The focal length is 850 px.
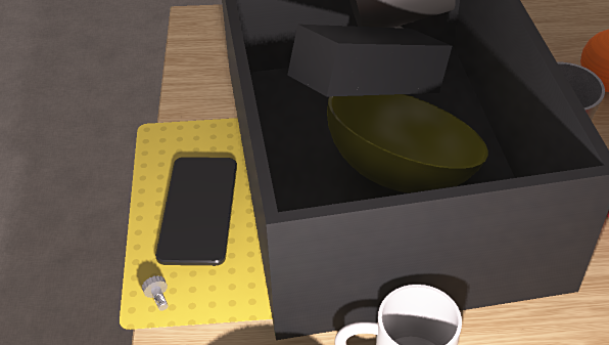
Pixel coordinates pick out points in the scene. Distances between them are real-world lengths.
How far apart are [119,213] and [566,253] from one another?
1326 millimetres

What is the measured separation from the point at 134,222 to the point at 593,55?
56.1cm

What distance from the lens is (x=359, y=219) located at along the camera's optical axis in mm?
690

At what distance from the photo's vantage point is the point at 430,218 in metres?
0.705

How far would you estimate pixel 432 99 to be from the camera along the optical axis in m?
1.021

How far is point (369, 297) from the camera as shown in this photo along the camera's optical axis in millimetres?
774

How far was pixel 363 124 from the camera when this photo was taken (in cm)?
95.5

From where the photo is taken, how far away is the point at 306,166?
0.949 meters

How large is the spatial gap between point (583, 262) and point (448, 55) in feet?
0.806

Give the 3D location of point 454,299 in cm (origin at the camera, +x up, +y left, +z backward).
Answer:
(-12.0, -14.2, -80.0)

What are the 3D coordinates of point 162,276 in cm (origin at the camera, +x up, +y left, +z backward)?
(-10.5, 14.2, -85.2)

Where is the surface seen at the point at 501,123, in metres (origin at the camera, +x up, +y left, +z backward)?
(0.055, -0.221, -0.951)

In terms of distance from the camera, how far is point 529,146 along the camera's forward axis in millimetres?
874

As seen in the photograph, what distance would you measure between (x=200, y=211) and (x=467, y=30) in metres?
0.394

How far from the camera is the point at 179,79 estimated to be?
3.481ft

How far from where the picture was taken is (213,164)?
3.106ft
